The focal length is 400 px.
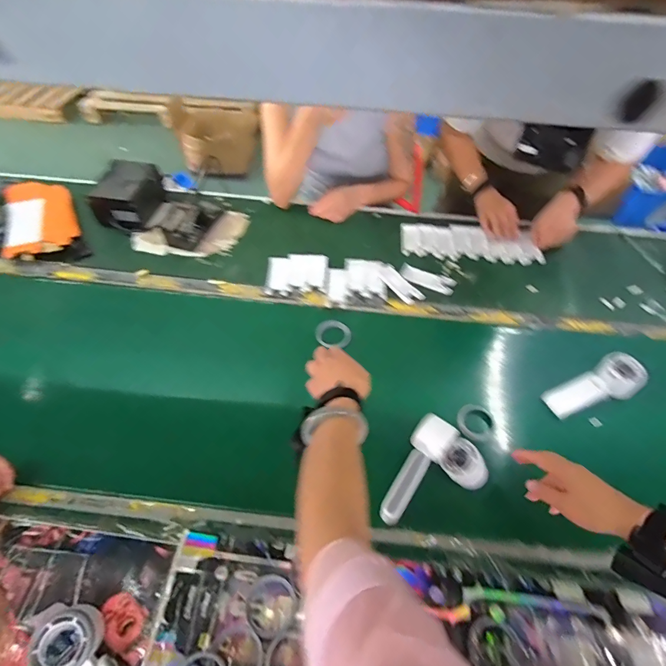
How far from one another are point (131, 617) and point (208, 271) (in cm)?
58.9

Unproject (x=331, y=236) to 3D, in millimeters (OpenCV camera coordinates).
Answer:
(-3, -212, 885)

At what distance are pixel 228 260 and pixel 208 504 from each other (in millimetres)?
494

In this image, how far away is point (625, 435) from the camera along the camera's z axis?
0.67 meters

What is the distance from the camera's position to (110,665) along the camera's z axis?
431 millimetres

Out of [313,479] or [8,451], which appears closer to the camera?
[313,479]

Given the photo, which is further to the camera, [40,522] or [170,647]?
[40,522]

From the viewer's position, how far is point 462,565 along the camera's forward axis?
1.688 ft

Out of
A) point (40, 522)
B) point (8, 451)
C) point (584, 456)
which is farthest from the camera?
point (584, 456)

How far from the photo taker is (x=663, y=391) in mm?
727

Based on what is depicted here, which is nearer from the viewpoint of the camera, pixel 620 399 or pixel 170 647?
pixel 170 647

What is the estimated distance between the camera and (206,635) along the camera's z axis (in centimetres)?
46.4

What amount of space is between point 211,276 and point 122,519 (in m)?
0.47

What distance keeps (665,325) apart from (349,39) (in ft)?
3.02

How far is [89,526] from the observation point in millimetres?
525

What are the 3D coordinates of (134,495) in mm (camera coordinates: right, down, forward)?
(-271, 222, 554)

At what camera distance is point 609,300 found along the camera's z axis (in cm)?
82.1

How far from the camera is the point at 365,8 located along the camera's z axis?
0.388 ft

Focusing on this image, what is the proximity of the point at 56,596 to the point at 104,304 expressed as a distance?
619 mm

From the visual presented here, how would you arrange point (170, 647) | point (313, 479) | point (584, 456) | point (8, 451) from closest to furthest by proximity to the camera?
point (313, 479)
point (170, 647)
point (8, 451)
point (584, 456)

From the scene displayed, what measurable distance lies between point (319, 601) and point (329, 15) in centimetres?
31.7

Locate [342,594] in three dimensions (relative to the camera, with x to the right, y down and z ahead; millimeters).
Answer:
(6, 172, 266)

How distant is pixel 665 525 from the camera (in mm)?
408
